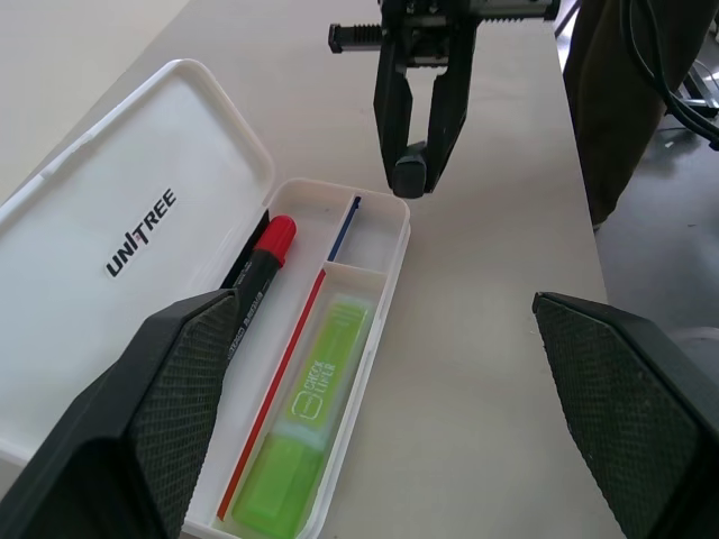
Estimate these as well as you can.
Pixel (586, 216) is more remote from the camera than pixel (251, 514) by 12.8cm.
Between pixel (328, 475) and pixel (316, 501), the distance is 1.1cm.
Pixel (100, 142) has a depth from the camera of 18.3cm.
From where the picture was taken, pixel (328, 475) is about 19.1cm away.
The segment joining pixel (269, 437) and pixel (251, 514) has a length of 3.4cm.
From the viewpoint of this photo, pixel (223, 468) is 21.2cm away.
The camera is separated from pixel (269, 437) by 21.1cm.
